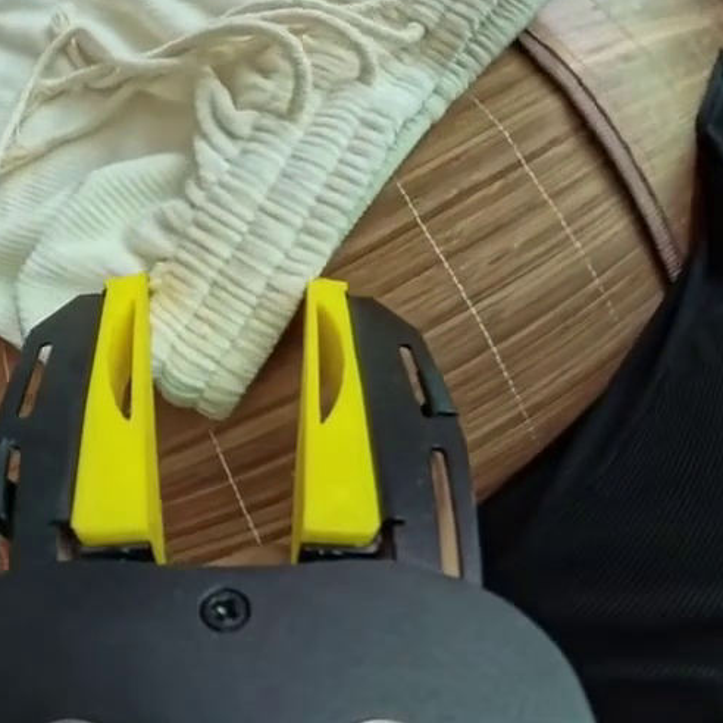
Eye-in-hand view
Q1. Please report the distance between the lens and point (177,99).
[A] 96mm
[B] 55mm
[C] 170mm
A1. [C]

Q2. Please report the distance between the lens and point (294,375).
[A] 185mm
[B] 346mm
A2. [A]

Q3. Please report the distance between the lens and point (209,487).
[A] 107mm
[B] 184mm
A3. [B]

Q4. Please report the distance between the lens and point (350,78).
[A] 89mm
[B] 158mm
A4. [B]

